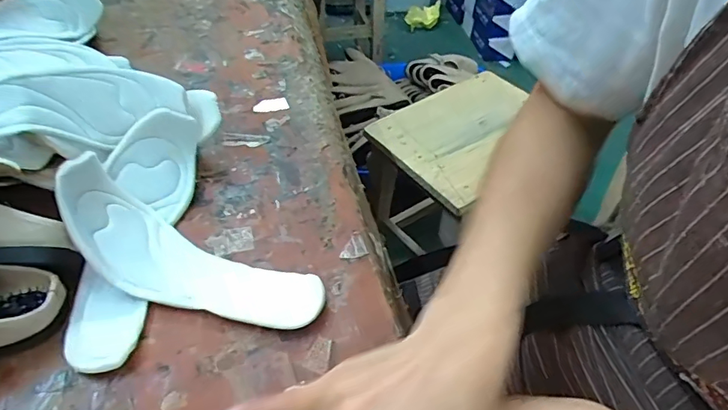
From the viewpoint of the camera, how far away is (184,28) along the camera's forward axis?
66.4 centimetres

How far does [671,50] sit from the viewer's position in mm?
235

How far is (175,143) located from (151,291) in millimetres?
149

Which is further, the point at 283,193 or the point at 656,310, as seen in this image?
the point at 283,193

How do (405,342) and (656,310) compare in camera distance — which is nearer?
(656,310)

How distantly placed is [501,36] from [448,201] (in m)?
1.37

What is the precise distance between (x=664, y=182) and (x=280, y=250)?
0.953ft

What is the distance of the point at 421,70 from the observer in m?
1.44

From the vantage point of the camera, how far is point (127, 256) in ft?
1.22

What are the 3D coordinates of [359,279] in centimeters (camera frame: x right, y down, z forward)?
(-0.4, 6.1, 38.7)

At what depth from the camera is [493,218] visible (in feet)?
0.98

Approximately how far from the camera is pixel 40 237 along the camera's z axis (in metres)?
0.34

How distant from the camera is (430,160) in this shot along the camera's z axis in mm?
788

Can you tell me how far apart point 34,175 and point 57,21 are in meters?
0.27

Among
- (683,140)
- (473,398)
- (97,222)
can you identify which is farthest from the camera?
(97,222)

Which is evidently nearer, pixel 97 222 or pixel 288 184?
pixel 97 222

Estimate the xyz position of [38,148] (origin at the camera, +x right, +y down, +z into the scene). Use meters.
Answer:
(-0.288, -0.050, 0.419)

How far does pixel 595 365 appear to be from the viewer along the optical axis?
0.32 meters

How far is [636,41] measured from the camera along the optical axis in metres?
0.26

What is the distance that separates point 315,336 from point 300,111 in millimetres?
277

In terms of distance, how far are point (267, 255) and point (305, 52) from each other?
32.2 centimetres

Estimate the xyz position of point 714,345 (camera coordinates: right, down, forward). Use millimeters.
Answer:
(141, 56, 191)

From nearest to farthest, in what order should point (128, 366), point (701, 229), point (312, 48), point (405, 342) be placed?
point (701, 229), point (405, 342), point (128, 366), point (312, 48)
